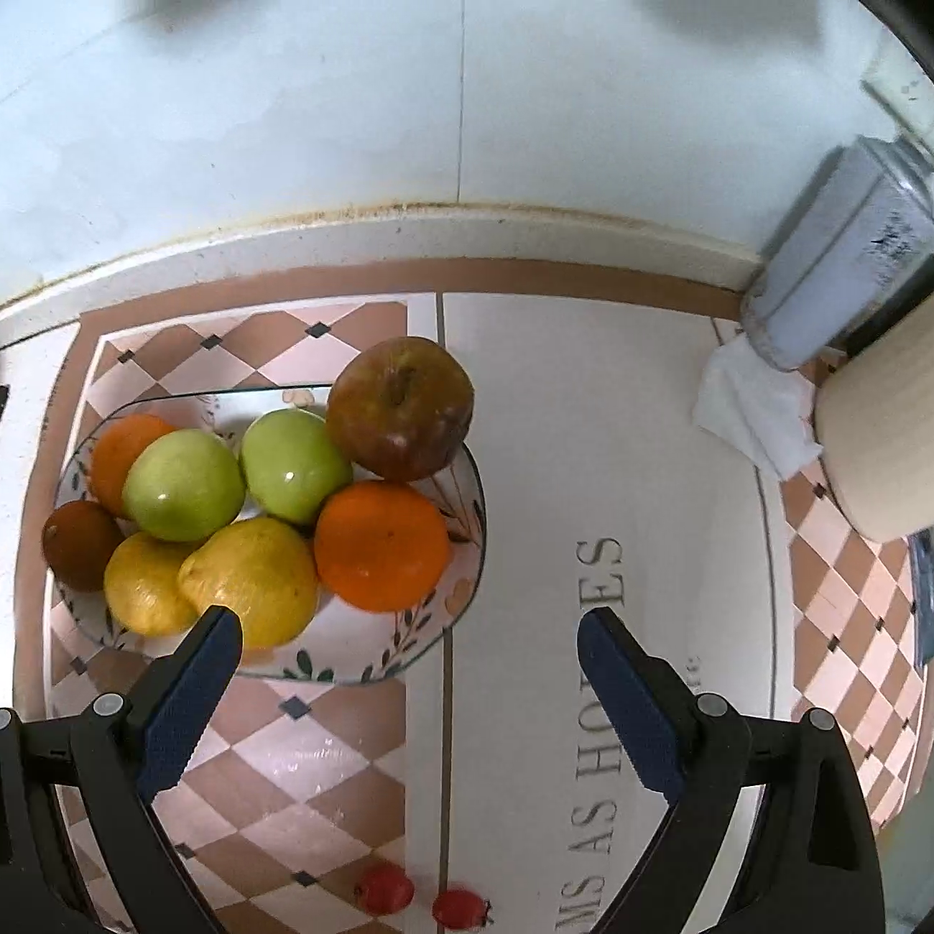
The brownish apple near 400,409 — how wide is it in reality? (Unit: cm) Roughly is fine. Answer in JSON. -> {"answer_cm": 6}
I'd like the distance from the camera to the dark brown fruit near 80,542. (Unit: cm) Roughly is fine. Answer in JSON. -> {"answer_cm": 19}
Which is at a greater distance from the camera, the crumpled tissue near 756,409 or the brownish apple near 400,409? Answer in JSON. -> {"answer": "crumpled tissue"}
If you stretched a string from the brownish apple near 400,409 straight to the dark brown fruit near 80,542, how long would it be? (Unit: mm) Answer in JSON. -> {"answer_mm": 184}
